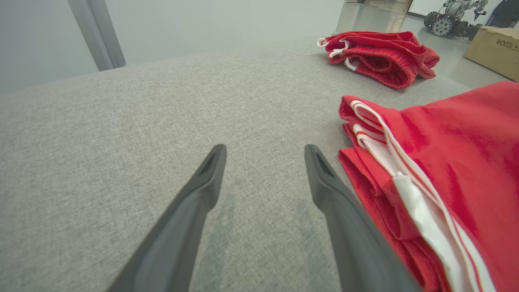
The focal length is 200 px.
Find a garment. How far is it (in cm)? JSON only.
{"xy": [388, 56], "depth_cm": 25.4}
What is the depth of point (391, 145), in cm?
14.4
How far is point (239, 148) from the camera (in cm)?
16.0
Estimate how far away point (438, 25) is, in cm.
205.1
